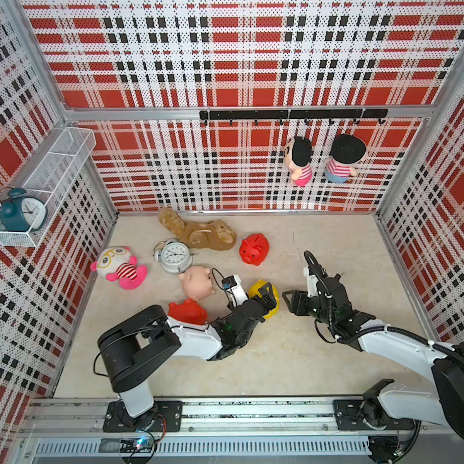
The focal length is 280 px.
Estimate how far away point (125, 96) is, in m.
0.886
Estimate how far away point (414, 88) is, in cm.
87.3
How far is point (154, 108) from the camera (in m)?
0.920
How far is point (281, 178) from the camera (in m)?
1.180
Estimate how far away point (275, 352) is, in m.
0.862
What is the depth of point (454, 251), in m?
0.871
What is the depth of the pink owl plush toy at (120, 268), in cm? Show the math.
Actual span ~ 11.4 cm
Edges: (112, 281), (129, 254)
Span in the image = sqrt((129 - 112)**2 + (281 - 254)**2) = 32 px
Distance = focal length * actual span / span in the image = 280 * 11.4 / 32 = 99.8 cm
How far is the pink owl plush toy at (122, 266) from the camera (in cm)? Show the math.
Actual span ~ 19.3 cm
Edges: (100, 251), (145, 280)
Span in the image = sqrt((145 - 100)**2 + (280 - 251)**2) = 54 px
Distance = focal length * actual span / span in the image = 280 * 19.3 / 54 = 100.1 cm
